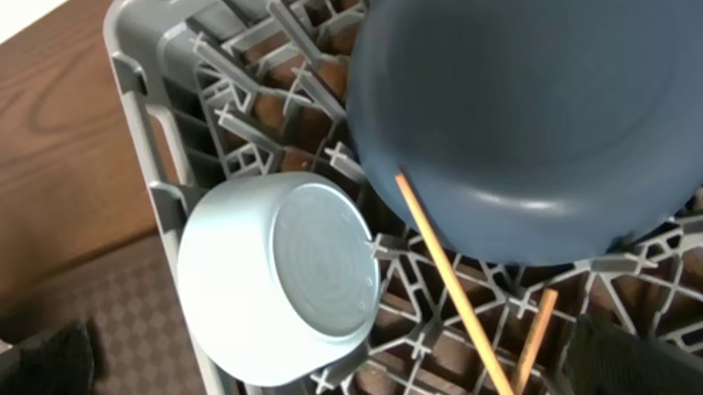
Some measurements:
Measure the sideways offset of the grey rack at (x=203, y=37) from the jaws. Tell me briefly.
Answer: Probably 85 mm left.
gripper pushed 480 mm where it points... still short of the grey rack? Return a boolean.
Answer: False
how far up or down should you move the gripper, in its own frame, to line up on the grey rack? Answer in a sentence.
Answer: I'd say 36 mm up.
